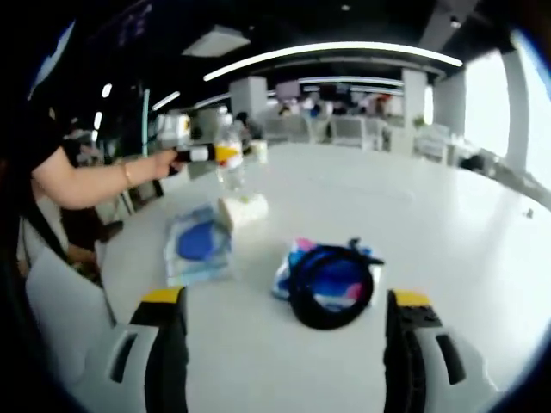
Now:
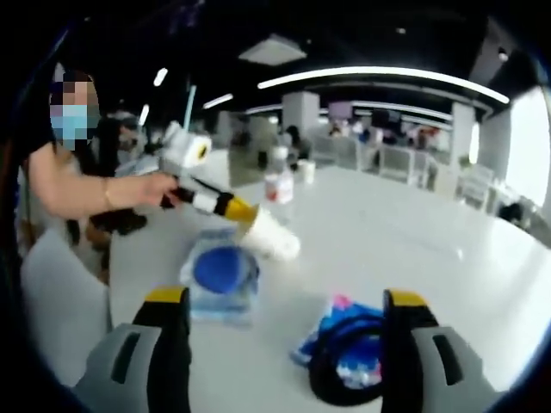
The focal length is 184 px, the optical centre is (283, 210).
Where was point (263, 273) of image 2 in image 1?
[234, 235]
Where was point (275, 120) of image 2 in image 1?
[223, 109]
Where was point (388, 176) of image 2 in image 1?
[342, 144]
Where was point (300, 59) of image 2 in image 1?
[244, 46]
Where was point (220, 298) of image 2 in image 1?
[203, 264]
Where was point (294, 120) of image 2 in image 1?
[243, 106]
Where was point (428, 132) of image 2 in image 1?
[380, 100]
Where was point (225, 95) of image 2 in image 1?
[173, 94]
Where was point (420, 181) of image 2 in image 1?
[375, 145]
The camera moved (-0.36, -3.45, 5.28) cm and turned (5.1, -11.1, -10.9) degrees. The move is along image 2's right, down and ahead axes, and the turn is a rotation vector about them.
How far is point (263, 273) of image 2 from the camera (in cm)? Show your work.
Match in image 1: (234, 235)
Lens distortion: small
Without the rotation = (234, 235) rotated by (-5.1, 11.1, 10.9) degrees = (265, 244)
Parallax in y = 244 - 273 = -29 px
Pixels from centre = 244 - 210 = 34 px
Depth = (focal length * move down - pixels from centre * move ahead) / parallax = (184 * (-3.45) - 34 * 5.28) / (-29) = (-634.8 - 179.52) / (-29) = -814.32 / (-29) = 28.1 cm
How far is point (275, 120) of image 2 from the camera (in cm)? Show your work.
Match in image 1: (223, 109)
Lens distortion: too large to triangulate
Estimated depth ≈ 523.0 cm
